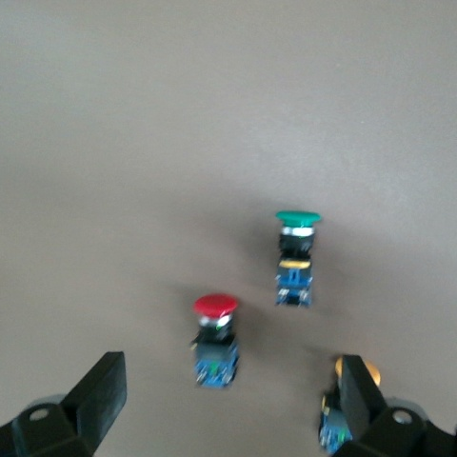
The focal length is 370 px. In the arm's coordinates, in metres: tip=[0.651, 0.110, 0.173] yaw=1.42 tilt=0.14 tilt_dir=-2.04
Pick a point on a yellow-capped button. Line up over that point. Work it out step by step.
Yellow-capped button: at (334, 431)
Where the gripper would land: (274, 280)
Gap right in the picture ≈ 0.054 m
Gap up in the picture ≈ -0.129 m
Picture right, in the arm's axes = (cos(yaw), sin(yaw)) = (cos(1.42), sin(1.42)) = (0.150, 0.989)
Picture up, in the arm's axes = (-sin(yaw), cos(yaw)) = (-0.989, 0.150)
Move = gap right × picture right + gap up × picture up = 0.054 × (0.150, 0.989) + (-0.129) × (-0.989, 0.150) = (0.136, 0.034) m
Target = tip + move = (0.651, 0.110) + (0.136, 0.034) = (0.787, 0.144) m
Length of the move = √(0.136² + 0.034²) = 0.140 m
Lined up to begin with (within 0.02 m)? 0.140 ≥ 0.02, so no
